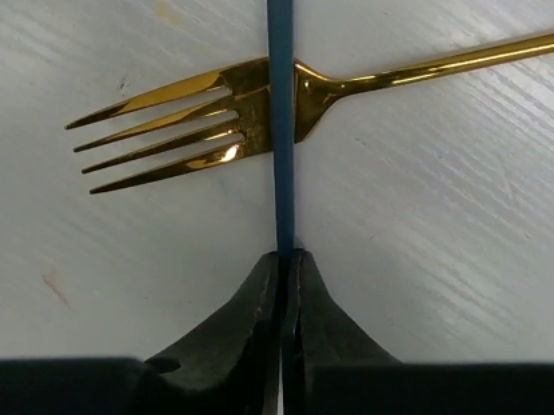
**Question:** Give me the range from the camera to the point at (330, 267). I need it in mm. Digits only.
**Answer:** 150

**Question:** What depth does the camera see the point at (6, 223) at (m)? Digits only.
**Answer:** 0.152

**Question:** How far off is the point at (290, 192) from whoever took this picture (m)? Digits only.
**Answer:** 0.142

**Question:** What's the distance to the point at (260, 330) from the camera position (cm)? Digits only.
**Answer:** 9.2

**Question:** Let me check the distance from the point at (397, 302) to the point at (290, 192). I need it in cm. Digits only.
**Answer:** 4.6

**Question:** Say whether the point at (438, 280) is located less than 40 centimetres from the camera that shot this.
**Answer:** yes

